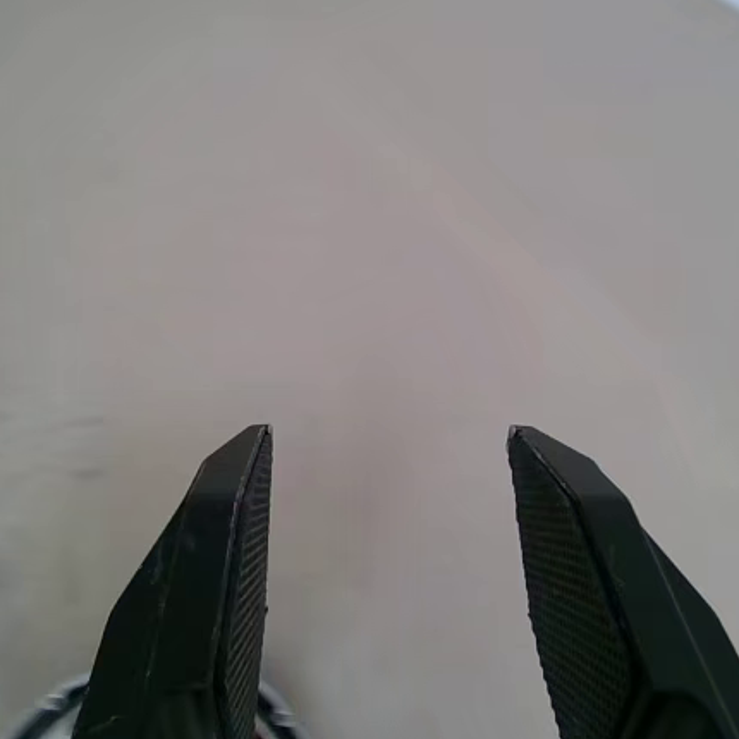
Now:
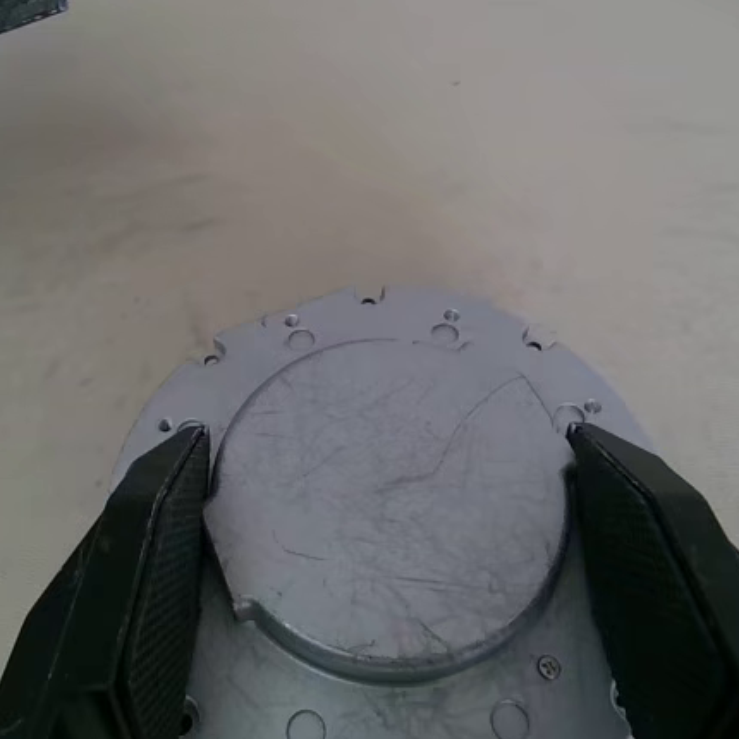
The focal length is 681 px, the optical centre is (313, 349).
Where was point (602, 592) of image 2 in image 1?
on the gripper
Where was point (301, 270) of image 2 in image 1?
hidden
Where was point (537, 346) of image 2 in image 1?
out of view
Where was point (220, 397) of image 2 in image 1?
out of view
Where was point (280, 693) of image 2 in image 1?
out of view
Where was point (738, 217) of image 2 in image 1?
hidden
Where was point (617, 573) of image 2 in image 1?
on the gripper
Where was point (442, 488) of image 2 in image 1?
out of view
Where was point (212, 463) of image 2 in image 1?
on the gripper
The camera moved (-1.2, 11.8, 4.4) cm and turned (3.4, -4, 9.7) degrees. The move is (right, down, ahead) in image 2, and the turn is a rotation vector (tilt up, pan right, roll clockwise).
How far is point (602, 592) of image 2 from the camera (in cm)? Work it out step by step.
Match in image 1: it moves with the camera, so can't triangulate
Depth by eye ≈ 8.8 cm
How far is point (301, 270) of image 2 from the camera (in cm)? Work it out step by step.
Match in image 1: hidden, so can't triangulate
Depth by eye ≈ 18.8 cm
